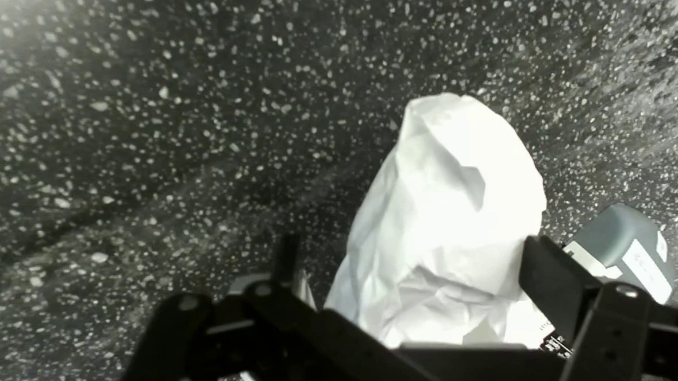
Checking: how far is the spot at (593, 69) from the crumpled white paper at (452, 212)? Tell me briefly.
Approximately 93 millimeters.
Checking: how far is the spot at (274, 38) from the spot at (327, 247)? Tell me briefly.
Approximately 91 millimeters.
Checking: how far is the spot at (420, 368) from the spot at (284, 185)? Tell me briefly.
Approximately 99 millimeters.
Checking: how far is the spot at (474, 171) from the spot at (47, 377)? Tell me briefly.
Approximately 196 millimeters.
Which one is more in the foreground, the spot at (474, 171) or the spot at (327, 247)? Tell me briefly.
Closer: the spot at (474, 171)
Checking: how far is the spot at (47, 377) from my camera right now? Tell me briefly.
Depth: 181 millimeters.
